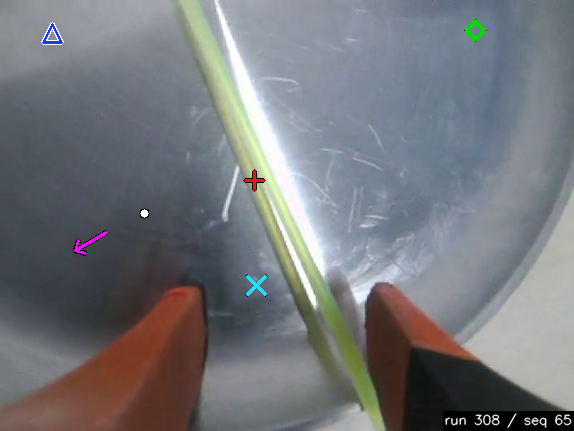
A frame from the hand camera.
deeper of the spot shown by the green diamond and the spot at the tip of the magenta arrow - the spot shown by the green diamond
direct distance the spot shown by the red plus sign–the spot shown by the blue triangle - 68mm
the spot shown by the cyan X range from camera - 131mm
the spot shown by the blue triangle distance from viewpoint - 122mm
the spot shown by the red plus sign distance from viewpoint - 134mm
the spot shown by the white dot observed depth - 125mm
